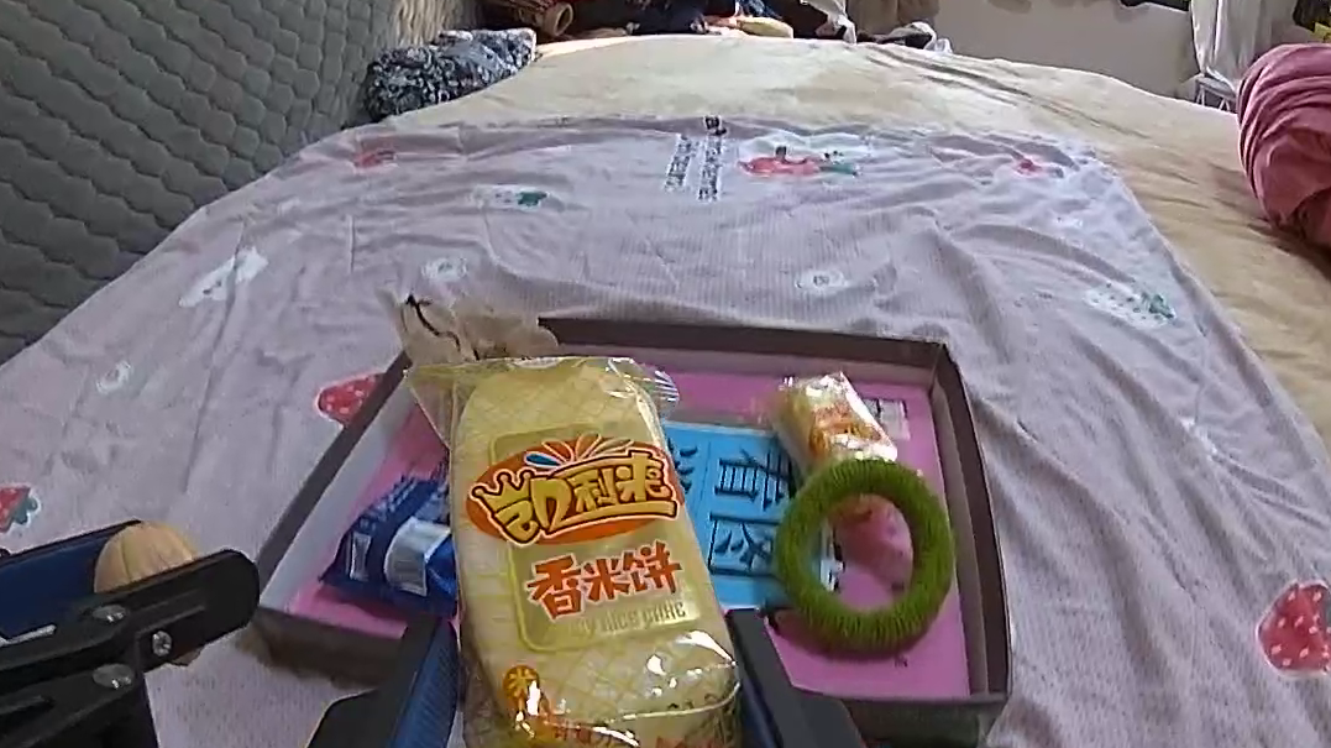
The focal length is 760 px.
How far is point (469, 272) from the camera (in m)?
0.541
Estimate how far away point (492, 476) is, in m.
0.126
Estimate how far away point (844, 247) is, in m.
0.518
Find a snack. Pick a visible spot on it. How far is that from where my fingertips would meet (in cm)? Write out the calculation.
Where the fingertips would meet: pixel (595, 644), depth ≈ 12.9 cm
Snack: pixel (598, 639), depth ≈ 10.5 cm
Ahead = object depth - fingertip depth = 10.5 - 12.9 = -2.4 cm
Right of the fingertips ≈ 0.0 cm
Down from the fingertips ≈ -0.8 cm
Distance = √(ahead² + right² + down²) = √((-2.4)² + 0.0² + (-0.8)²) = 2.5 cm
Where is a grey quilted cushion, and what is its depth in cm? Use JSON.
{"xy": [9, 58], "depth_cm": 54.2}
